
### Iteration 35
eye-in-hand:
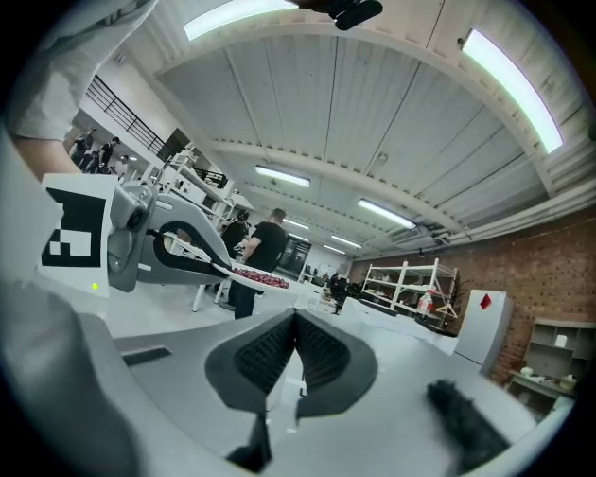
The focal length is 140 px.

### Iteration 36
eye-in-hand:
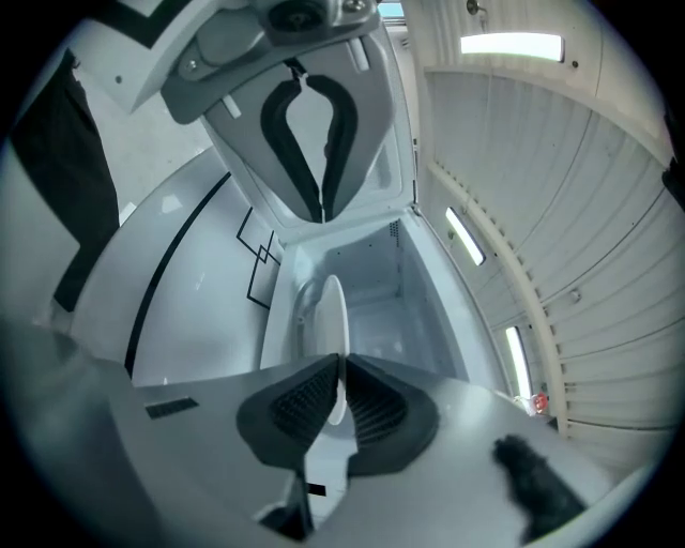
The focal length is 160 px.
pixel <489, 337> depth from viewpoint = 0.4 feet.
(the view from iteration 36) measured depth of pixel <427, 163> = 9.3 feet.
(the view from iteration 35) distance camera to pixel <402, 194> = 6.9 feet.
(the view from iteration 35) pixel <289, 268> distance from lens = 17.4 feet.
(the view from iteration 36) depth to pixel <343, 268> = 1.2 feet.
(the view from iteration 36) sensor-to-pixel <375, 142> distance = 0.3 feet.
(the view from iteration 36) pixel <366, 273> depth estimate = 1.3 feet.
